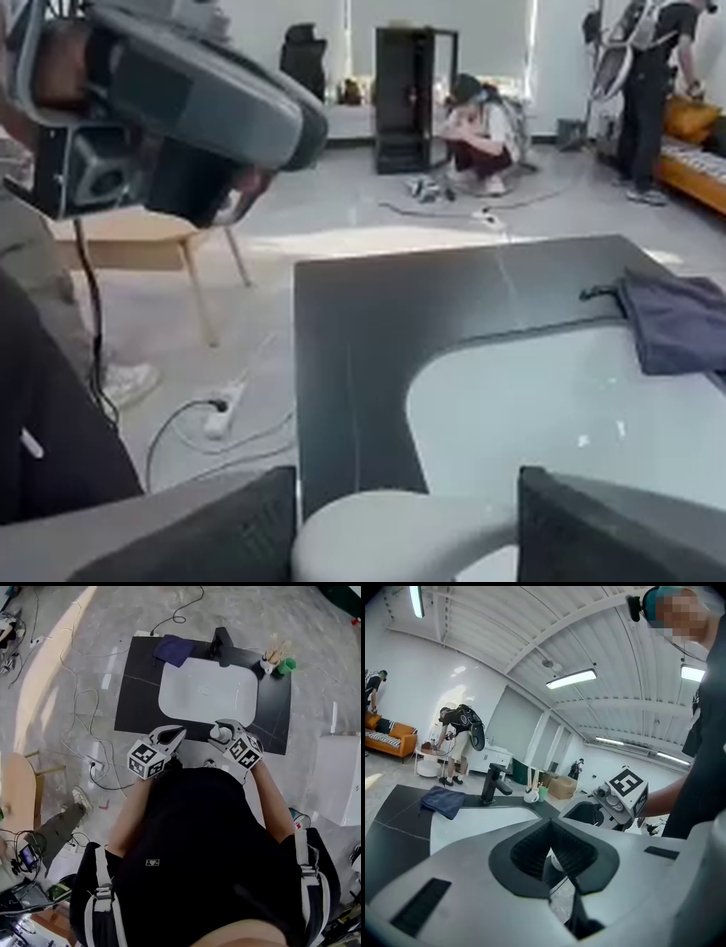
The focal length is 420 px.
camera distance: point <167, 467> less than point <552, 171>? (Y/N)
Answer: Y
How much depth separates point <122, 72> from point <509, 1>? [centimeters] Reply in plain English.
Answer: 290 cm.
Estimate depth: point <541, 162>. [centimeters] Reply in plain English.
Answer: It's 315 cm away.
